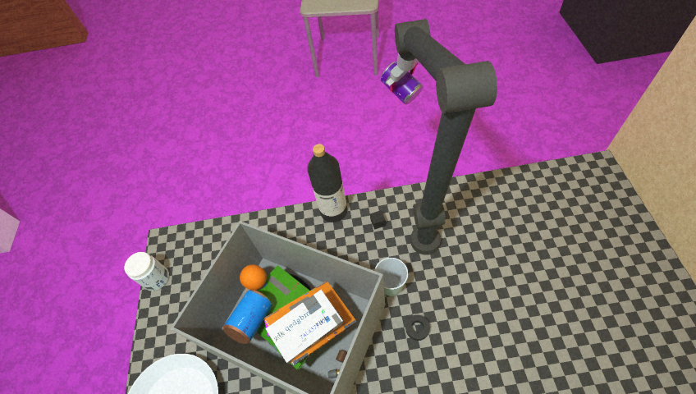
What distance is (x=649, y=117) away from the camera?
3.769 feet

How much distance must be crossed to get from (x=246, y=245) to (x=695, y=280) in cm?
119.8

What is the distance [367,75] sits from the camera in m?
2.645

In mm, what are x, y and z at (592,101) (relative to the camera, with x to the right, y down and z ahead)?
(1392, -543, 2347)

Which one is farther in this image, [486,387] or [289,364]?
[289,364]

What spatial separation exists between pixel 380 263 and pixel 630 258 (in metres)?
0.695

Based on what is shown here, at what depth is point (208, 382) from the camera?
3.514 ft

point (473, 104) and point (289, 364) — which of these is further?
point (289, 364)

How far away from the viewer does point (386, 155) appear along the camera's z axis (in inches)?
89.83

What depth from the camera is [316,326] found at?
0.935 metres

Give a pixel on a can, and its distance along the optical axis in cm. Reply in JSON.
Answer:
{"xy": [404, 85], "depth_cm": 117.6}

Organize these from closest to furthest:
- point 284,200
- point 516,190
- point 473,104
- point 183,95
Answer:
point 473,104, point 516,190, point 284,200, point 183,95

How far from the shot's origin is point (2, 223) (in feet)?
7.086

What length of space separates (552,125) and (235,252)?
1939 millimetres

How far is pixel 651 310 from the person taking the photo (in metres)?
1.064

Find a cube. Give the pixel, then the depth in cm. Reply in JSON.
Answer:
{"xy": [377, 219], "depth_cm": 124.6}

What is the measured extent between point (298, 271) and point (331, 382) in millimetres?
318

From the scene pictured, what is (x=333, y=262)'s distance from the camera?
1.013m

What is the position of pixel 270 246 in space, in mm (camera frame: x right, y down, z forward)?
(-211, 135, 1125)

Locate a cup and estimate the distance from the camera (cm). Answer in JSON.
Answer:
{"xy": [392, 275], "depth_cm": 117.9}
